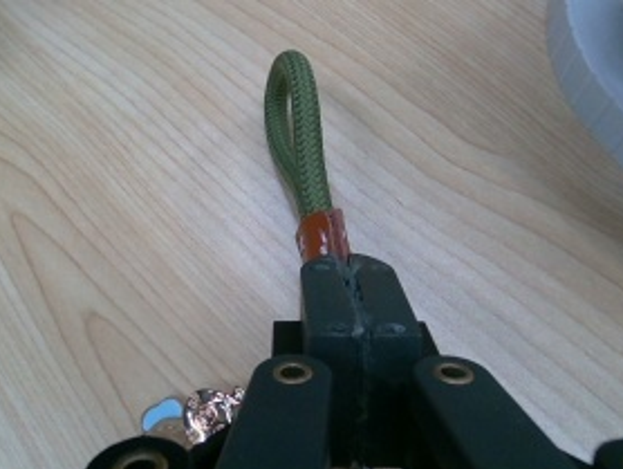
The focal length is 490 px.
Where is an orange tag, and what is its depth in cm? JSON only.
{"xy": [323, 234], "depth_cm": 11.6}
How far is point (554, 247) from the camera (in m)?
0.143
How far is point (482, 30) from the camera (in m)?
0.177
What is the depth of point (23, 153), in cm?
17.5
